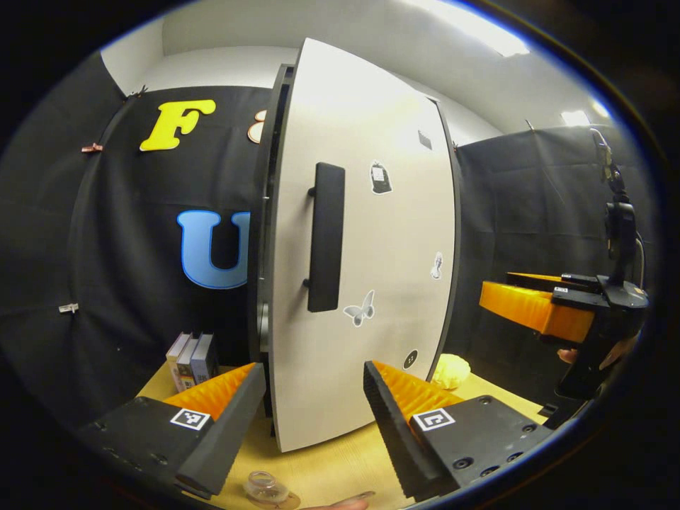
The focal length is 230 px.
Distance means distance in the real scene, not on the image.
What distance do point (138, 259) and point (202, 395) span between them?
30.41 inches

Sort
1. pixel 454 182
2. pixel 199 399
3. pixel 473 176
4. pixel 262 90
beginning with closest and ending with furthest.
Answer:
pixel 199 399, pixel 454 182, pixel 262 90, pixel 473 176

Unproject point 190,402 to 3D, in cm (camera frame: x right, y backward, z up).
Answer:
(-7.1, -7.1, -8.5)

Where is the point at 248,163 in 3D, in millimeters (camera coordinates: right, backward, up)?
(-323, -713, 380)

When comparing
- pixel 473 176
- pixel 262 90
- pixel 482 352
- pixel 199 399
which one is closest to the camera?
pixel 199 399

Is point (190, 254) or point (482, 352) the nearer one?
point (190, 254)

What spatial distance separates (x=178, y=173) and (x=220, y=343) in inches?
27.90

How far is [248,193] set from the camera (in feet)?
2.335

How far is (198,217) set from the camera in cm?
63.5

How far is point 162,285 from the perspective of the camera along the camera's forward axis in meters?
0.584

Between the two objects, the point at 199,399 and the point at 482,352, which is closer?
the point at 199,399

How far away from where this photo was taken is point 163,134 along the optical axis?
55.3cm

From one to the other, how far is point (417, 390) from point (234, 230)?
73.1cm

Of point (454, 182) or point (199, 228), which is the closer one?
point (454, 182)

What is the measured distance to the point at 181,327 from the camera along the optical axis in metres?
0.607

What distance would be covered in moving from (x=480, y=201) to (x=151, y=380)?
5.794 ft

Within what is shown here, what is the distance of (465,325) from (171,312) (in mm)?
1384

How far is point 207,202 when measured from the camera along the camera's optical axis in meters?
0.647

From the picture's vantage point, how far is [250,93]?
2.321ft

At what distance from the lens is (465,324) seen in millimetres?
1077

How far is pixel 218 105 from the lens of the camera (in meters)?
0.647

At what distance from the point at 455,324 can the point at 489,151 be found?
46.20 inches

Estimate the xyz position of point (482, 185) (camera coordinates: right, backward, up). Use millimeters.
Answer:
(850, -1083, 459)
